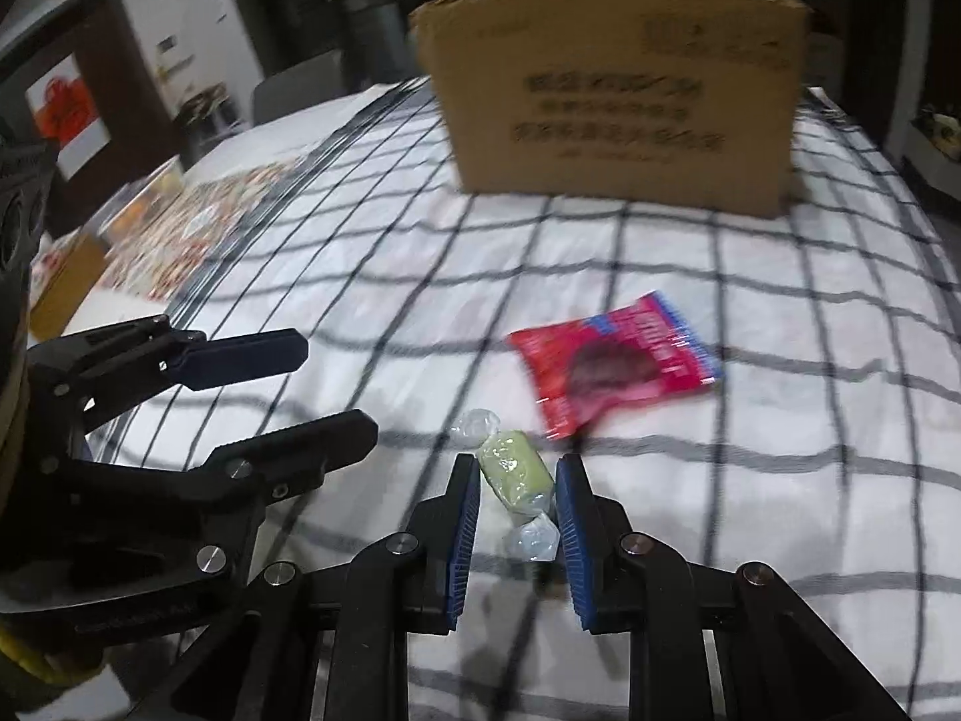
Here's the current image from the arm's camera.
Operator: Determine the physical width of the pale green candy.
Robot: Around 18 millimeters
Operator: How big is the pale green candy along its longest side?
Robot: Around 29 millimeters
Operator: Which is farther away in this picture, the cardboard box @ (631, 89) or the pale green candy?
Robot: The cardboard box
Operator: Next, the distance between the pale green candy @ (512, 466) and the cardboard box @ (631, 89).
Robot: Around 210 millimeters
